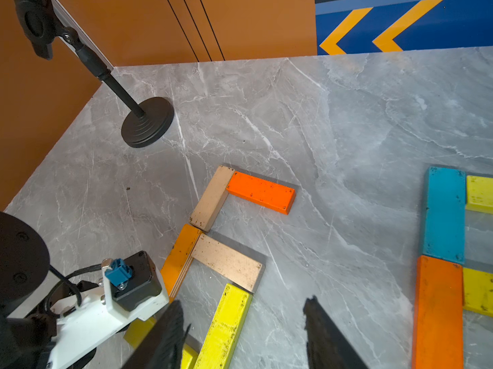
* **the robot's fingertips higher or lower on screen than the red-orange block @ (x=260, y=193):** lower
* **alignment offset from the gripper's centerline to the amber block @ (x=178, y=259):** 0.084 meters to the left; 0.118 meters down
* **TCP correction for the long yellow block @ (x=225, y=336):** 0.020 meters to the left; 0.141 meters down
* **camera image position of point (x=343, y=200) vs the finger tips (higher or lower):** higher
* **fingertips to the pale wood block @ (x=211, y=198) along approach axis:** 0.206 meters
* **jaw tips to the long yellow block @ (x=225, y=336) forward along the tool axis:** 0.077 meters
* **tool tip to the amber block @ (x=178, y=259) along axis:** 0.151 meters
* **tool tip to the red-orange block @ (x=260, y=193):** 0.200 meters
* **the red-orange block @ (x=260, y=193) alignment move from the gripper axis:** 0.018 meters to the right; 0.051 meters down
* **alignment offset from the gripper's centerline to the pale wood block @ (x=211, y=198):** 0.047 meters to the left; 0.067 meters down
